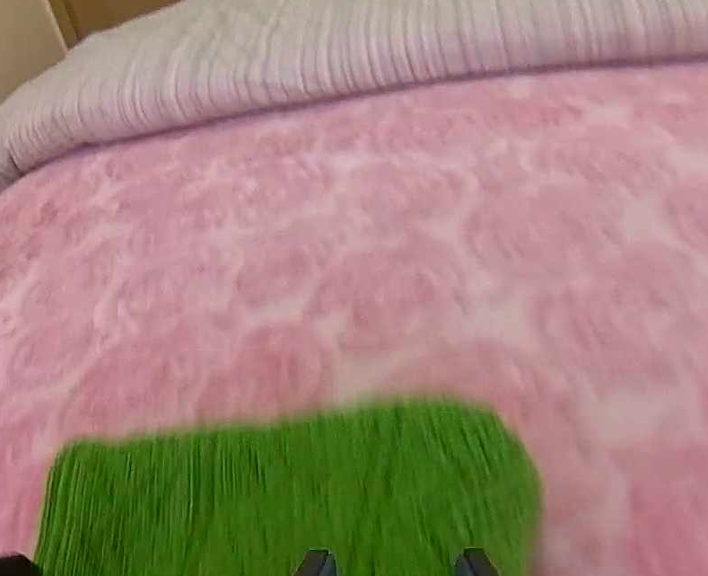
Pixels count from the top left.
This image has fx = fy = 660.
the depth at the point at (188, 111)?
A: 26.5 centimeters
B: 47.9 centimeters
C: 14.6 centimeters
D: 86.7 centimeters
D

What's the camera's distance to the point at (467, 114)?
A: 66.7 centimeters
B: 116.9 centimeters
A

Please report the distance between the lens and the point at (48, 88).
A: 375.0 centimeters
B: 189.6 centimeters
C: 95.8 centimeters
C

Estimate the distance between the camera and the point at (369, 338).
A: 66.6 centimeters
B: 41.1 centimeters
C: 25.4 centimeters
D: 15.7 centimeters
B

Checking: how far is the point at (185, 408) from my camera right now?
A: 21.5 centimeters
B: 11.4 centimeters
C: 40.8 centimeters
C

